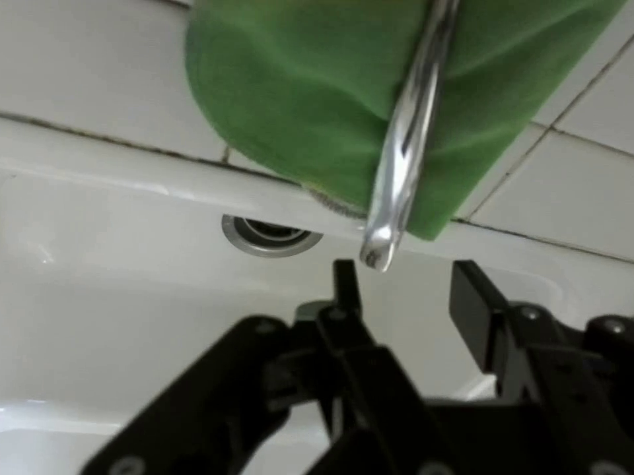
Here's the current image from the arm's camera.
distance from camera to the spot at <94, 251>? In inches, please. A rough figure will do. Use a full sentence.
The z-distance from the camera to the spot at <94, 251> is 20 inches.
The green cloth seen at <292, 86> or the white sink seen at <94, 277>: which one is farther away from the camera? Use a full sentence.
Of the green cloth seen at <292, 86> and the white sink seen at <94, 277>, the one sitting further away is the white sink.
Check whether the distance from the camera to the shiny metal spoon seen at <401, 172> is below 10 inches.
Yes
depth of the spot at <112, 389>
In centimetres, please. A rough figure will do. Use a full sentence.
In camera coordinates, the spot at <112, 389> has a depth of 49 centimetres.
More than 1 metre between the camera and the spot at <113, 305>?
No
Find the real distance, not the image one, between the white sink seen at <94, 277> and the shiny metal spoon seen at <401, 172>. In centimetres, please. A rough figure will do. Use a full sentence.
The distance of the white sink seen at <94, 277> from the shiny metal spoon seen at <401, 172> is about 46 centimetres.
